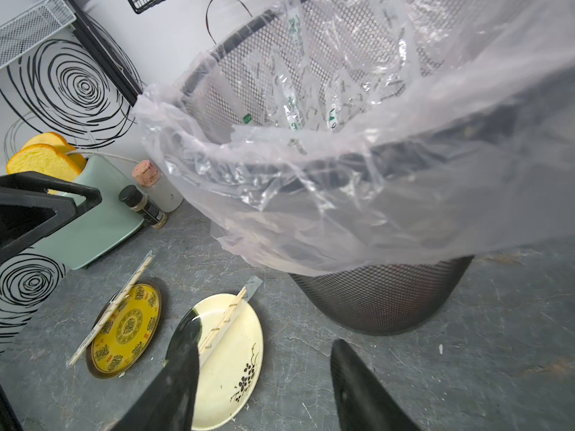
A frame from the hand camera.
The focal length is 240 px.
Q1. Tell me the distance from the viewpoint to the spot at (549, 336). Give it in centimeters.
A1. Approximately 25.1 cm.

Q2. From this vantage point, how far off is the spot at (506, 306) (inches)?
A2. Depth: 10.7 in.

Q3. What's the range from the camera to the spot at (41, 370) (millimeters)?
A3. Roughly 406 mm.

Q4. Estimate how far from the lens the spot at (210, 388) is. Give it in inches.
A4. 11.9 in or so.

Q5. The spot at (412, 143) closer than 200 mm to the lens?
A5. yes

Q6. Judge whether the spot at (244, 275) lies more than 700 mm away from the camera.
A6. no

